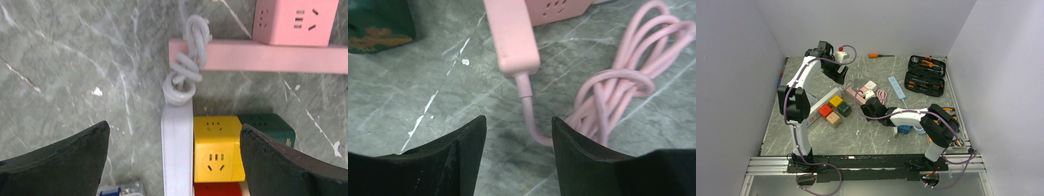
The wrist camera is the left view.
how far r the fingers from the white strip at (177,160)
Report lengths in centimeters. 7.9 centimeters.
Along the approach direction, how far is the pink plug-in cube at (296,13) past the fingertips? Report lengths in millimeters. 110 millimeters.
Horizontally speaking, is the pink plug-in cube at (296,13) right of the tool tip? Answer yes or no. Yes.
